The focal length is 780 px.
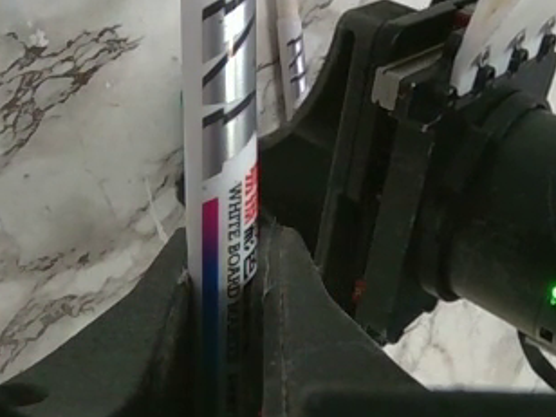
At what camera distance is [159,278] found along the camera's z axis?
0.114 m

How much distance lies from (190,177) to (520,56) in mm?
132

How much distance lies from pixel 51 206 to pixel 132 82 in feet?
0.171

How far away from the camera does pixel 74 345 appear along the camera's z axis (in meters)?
0.090

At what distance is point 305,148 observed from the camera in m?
0.232

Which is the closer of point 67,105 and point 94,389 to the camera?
point 94,389

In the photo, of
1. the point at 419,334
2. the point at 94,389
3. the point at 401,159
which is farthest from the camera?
the point at 419,334

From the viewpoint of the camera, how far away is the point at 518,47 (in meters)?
0.204

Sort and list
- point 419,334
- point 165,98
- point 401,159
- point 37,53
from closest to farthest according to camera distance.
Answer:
1. point 401,159
2. point 37,53
3. point 165,98
4. point 419,334

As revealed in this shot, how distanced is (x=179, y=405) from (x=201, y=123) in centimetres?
4.3

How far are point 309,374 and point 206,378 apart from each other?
0.014 m

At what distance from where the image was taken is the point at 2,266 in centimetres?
24.9

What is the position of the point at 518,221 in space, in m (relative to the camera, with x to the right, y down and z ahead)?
(0.059, 0.003, 0.193)

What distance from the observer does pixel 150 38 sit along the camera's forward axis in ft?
0.909

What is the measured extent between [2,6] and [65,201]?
0.217ft

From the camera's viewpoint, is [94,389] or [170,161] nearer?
[94,389]

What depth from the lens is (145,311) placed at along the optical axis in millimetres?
102

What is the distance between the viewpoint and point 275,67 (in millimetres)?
319

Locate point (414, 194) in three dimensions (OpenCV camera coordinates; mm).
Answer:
(33, -4, 194)

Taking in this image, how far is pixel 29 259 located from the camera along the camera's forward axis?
0.834 ft

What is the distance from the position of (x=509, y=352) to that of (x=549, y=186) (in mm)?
299

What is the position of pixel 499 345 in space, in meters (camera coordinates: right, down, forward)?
(0.127, 0.078, 0.458)
